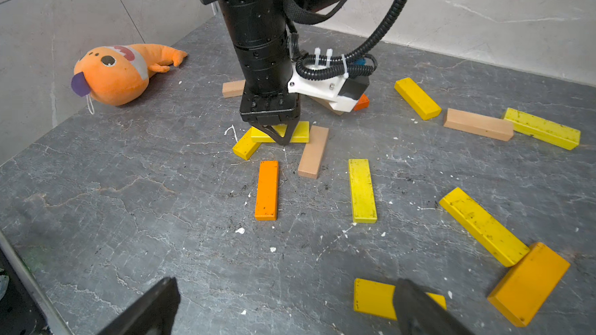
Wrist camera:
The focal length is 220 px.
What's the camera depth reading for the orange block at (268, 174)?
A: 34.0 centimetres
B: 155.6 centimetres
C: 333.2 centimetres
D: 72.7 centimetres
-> A: 34.0 centimetres
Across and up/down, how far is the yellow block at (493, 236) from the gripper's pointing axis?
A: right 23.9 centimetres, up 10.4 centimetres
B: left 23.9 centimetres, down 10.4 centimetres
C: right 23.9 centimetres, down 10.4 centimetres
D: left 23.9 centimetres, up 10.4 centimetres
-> C: right 23.9 centimetres, down 10.4 centimetres
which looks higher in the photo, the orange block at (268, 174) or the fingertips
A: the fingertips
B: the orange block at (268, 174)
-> B: the orange block at (268, 174)
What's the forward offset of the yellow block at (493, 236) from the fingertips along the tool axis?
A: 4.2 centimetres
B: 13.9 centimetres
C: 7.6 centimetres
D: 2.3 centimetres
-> B: 13.9 centimetres
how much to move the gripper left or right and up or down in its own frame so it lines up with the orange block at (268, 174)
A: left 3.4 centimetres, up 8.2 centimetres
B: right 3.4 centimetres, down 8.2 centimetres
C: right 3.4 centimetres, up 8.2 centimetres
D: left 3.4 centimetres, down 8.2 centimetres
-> D: left 3.4 centimetres, down 8.2 centimetres
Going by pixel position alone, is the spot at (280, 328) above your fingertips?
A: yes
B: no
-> B: no
